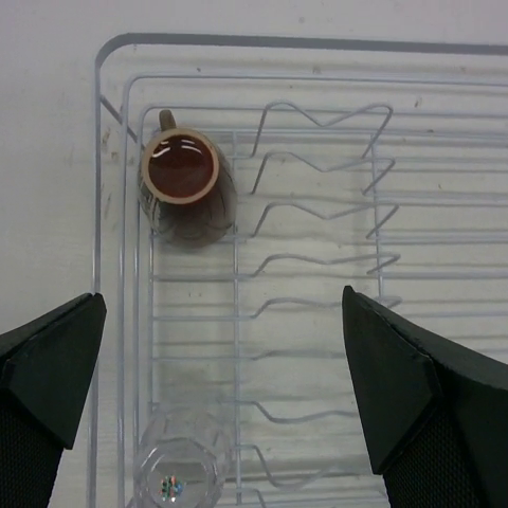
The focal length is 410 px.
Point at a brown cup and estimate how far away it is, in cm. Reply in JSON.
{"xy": [186, 187], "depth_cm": 21.6}
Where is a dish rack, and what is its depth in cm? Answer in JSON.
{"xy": [402, 174], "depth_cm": 34.2}
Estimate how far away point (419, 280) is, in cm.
33.4
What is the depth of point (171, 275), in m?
0.320
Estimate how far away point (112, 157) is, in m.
0.326
